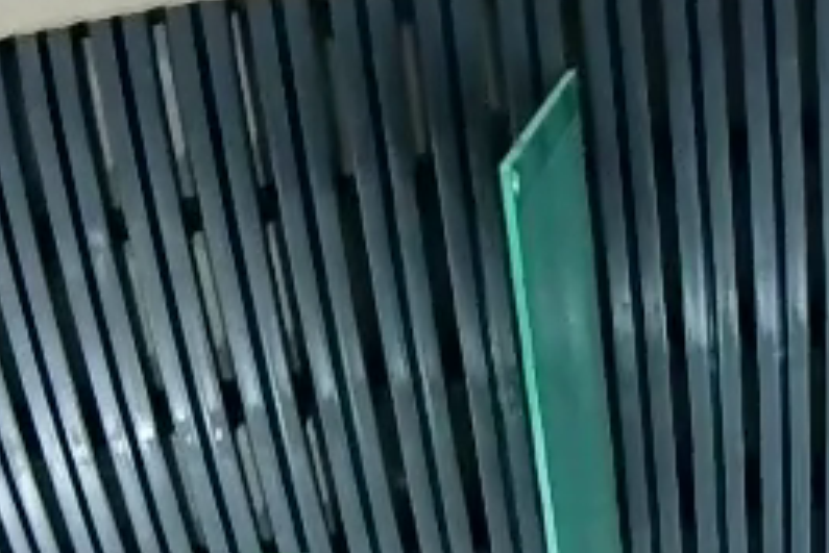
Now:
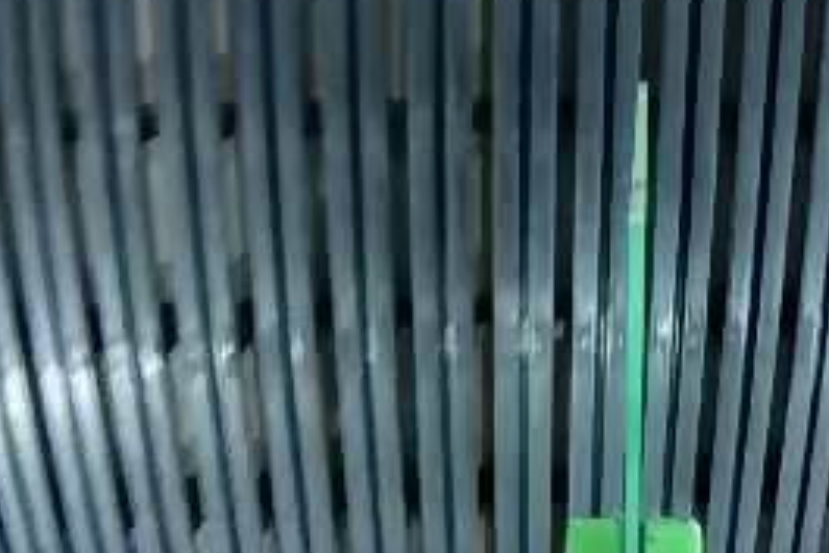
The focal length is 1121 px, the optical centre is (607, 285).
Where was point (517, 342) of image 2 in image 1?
[489, 391]
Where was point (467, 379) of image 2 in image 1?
[445, 431]
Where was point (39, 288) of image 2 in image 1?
[38, 394]
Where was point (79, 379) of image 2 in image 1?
[86, 473]
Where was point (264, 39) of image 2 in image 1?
[213, 137]
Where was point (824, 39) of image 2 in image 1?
[744, 66]
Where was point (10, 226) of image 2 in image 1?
[4, 337]
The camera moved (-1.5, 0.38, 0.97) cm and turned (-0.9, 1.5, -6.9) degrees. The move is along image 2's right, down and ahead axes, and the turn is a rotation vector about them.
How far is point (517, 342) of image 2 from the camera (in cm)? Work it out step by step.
In image 1: (489, 391)
Lens distortion: small
Without the rotation = (489, 391) rotated by (0.9, -1.5, 6.9) degrees = (449, 357)
Disparity in x = 449 − 517 = -68 px
Pixels from centre = 449 − 607 = -158 px
Depth = (focal length × move right − pixels from centre × move ahead) ÷ disparity = (1121 × (-1.5) − (-158) × 0.97) ÷ (-68) = (-1681.5 − (-153.26)) ÷ (-68) = -1528.24 ÷ (-68) = 22.5 cm
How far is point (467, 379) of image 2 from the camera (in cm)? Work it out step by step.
In image 1: (445, 431)
Lens distortion: small
Without the rotation = (445, 431) rotated by (0.9, -1.5, 6.9) degrees = (400, 391)
Disparity in x = 400 − 467 = -67 px
Pixels from centre = 400 − 607 = -207 px
Depth = (focal length × move right − pixels from centre × move ahead) ÷ disparity = (1121 × (-1.5) − (-207) × 0.97) ÷ (-67) = (-1681.5 − (-200.79)) ÷ (-67) = -1480.71 ÷ (-67) = 22.1 cm
